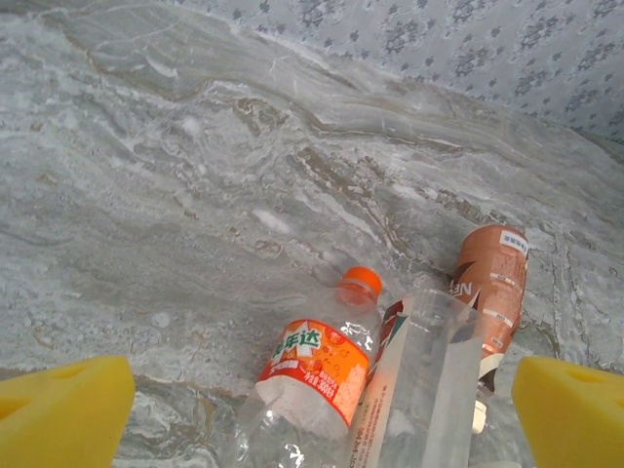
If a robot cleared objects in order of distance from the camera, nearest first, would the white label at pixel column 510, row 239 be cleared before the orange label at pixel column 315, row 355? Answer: no
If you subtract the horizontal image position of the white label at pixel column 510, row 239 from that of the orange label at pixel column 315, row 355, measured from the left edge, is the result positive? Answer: no
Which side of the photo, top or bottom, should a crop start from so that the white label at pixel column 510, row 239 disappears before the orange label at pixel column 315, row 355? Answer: top
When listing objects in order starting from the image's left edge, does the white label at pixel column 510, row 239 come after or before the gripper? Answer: after
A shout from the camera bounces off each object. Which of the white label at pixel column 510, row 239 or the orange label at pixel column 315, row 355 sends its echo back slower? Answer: the white label
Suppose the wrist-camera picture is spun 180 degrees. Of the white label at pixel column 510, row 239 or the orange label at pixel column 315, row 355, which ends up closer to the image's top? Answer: the orange label
